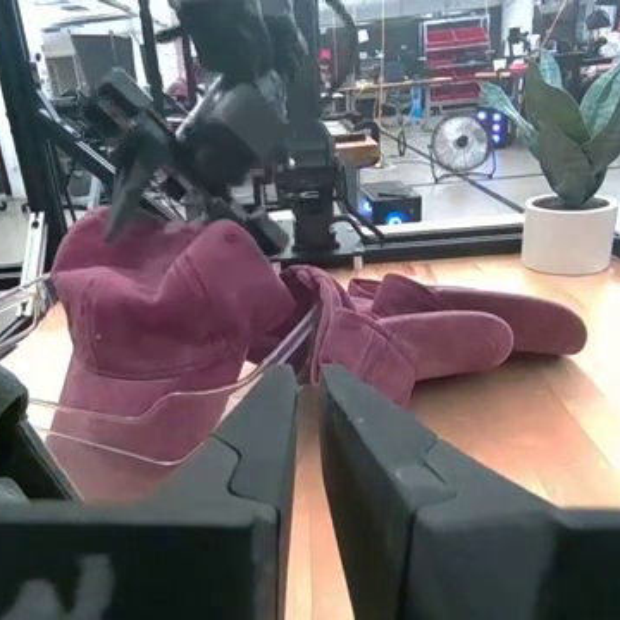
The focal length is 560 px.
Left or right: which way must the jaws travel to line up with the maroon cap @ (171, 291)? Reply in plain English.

Measured against the claw, the maroon cap @ (171, 291) lies left.

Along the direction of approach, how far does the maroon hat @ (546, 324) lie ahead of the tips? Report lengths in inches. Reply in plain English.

Ignoring sideways offset, the maroon hat @ (546, 324) is ahead of the fingertips along the approach axis by 13.0 in.

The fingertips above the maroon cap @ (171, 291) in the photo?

No.

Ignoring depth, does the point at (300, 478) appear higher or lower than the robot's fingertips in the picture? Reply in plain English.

In the picture, the point at (300, 478) appears lower than the robot's fingertips.

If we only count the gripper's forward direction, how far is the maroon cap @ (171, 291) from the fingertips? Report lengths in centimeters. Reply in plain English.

The remaining forward travel before the fingers are even with the maroon cap @ (171, 291) is 21.4 cm.

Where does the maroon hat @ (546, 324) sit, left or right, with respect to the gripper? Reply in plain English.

Relative to the end effector, the maroon hat @ (546, 324) falls on the right.

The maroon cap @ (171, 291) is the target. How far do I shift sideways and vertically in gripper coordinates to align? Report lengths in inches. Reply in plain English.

To center the maroon cap @ (171, 291) on the tool axis, the gripper moves 2.2 in left and 1.9 in down.

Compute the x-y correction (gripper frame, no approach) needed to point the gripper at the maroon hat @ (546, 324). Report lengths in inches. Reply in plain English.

Aligning the claw with the maroon hat @ (546, 324) in the gripper's own frame takes 9.2 in right and 4.5 in down.

